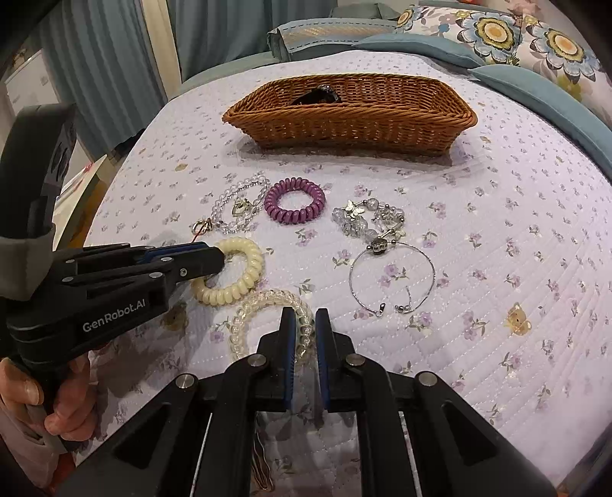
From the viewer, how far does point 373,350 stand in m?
0.11

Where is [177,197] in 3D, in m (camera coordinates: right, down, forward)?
(-0.143, -0.064, 0.230)

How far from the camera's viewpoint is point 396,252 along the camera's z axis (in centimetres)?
15.1

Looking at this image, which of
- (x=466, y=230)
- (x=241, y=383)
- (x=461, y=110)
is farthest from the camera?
(x=461, y=110)

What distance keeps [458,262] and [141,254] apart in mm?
218

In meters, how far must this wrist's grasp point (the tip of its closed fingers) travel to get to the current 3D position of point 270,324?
0.02

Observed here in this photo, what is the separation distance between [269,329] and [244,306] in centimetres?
2.2

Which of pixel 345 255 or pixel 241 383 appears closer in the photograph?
pixel 241 383

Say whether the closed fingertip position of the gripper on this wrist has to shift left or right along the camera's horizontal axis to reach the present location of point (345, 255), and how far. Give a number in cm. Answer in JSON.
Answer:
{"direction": "right", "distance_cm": 2.6}

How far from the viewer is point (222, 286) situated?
0.505ft

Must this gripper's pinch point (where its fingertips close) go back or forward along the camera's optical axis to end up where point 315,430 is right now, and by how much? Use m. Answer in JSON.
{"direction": "back", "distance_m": 0.038}

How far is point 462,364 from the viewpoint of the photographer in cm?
9.7

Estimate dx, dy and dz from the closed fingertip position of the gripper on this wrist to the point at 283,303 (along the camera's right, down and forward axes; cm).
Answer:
(-1.4, -0.8, 0.9)

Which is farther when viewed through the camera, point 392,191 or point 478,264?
point 392,191

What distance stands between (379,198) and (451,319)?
11.6 cm

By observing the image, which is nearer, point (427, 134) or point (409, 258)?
point (409, 258)

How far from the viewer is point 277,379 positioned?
0.240 ft

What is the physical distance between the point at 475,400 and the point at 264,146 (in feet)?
1.05

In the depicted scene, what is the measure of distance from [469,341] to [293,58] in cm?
125.2

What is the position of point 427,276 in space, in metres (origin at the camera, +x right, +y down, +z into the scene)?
(0.078, 0.014, 0.136)

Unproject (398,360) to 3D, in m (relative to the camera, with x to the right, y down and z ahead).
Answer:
(0.049, 0.056, 0.108)

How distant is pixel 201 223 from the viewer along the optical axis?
0.650 ft

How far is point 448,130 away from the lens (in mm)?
173

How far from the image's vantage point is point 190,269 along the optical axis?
0.439 ft

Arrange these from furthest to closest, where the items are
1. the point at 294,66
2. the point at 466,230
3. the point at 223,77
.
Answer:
the point at 223,77, the point at 294,66, the point at 466,230

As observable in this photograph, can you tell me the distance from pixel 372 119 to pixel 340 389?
0.22 meters

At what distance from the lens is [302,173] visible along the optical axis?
22.6 centimetres
